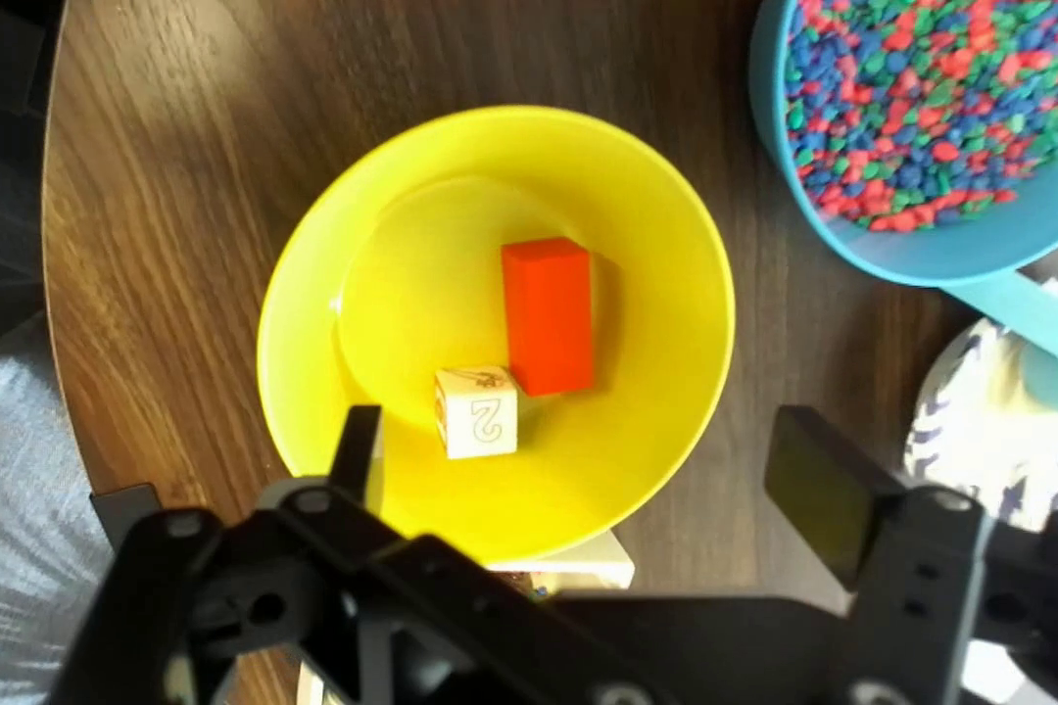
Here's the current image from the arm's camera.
is the marked cube seen at (476, 393) over 1.4 cm wide
Answer yes or no.
=> yes
Looking at this photo, what's the depth of the orange block? (Unit: centimetres)
=> about 28.1 cm
How far does the yellow bowl lie from the point of view of this shot? (Unit: centimetres)
=> about 29.4 cm
Checking: how far is the yellow bowl seen at (494, 177) from the marked cube seen at (476, 393)? (Unit: centimetres)
=> about 8.9 cm
